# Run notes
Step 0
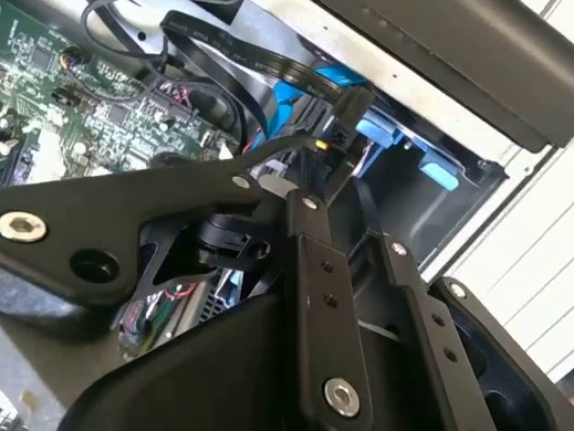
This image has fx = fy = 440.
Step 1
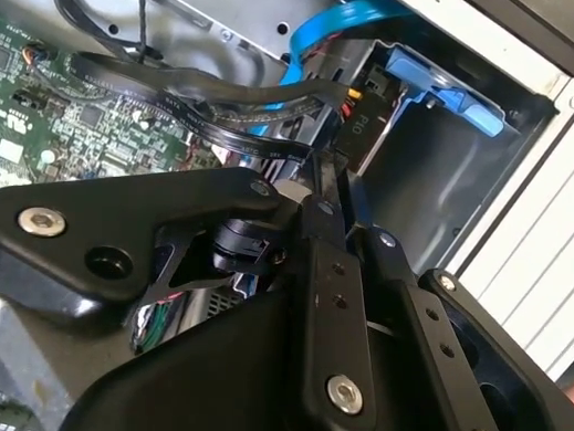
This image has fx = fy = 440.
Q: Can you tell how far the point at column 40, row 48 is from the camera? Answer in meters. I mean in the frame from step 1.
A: 0.266
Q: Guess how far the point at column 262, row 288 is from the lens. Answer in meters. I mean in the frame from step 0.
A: 0.109
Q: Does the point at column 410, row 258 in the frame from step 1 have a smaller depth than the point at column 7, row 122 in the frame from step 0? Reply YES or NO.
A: YES
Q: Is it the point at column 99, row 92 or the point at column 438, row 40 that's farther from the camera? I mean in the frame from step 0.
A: point at column 99, row 92
